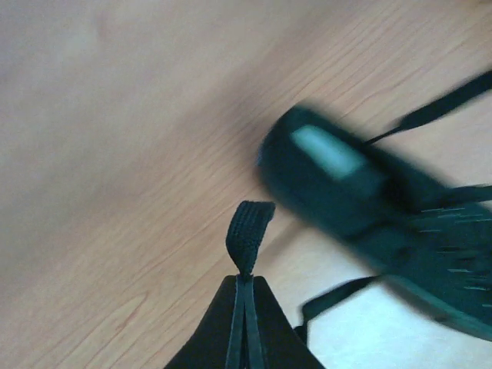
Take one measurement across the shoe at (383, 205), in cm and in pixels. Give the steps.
Physical size ~ 12.7 cm
Opposite edges: (283, 205), (480, 205)
Size in the image = 480 - 283 = 197 px
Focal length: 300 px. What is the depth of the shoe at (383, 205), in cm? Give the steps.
Depth = focal length * physical size / size in the image = 300 * 12.7 / 197 = 19.3 cm
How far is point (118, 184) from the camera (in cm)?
21.1
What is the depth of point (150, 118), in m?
0.219
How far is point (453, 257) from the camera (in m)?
0.188
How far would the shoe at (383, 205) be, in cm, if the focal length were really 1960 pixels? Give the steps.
Depth = focal length * physical size / size in the image = 1960 * 12.7 / 197 = 126.4 cm
